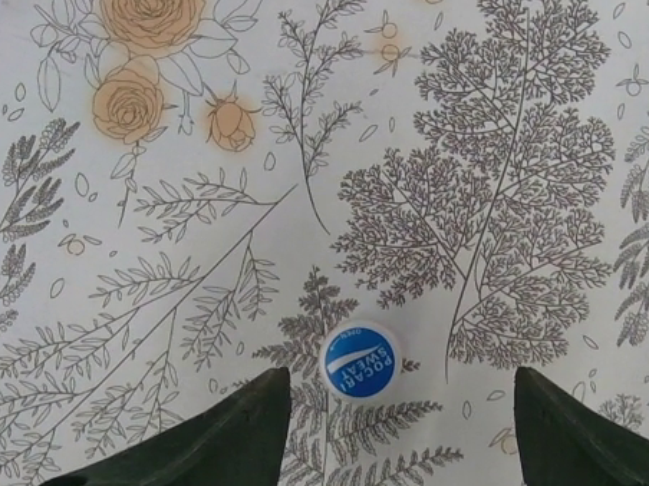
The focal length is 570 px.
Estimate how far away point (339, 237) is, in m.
0.21
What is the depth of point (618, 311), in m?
0.22
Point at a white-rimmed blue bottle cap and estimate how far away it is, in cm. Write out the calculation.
Pixel: (359, 354)
Edge pixels: (360, 321), (360, 402)
Size in pixels = 402 - 321 = 81 px
Actual size ~ 2.8 cm
Depth = focal length * actual size / size in pixels = 570 * 2.8 / 81 = 19.7 cm
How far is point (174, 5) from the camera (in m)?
0.21
